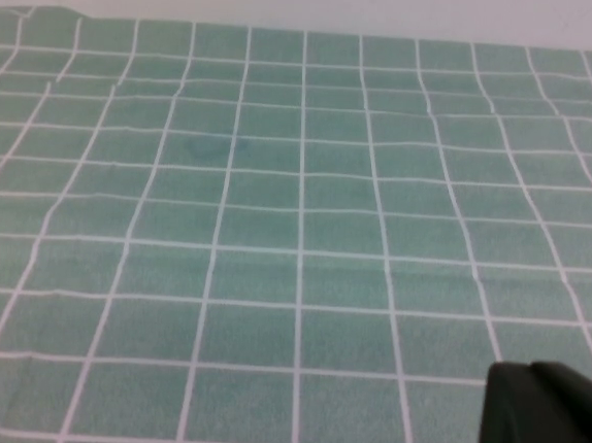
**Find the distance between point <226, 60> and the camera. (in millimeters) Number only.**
521

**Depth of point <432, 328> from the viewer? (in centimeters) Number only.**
31.5

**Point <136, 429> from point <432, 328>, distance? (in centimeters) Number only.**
15.0

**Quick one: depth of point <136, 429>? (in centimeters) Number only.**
26.0

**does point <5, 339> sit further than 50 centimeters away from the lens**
no

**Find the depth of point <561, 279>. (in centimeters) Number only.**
34.9

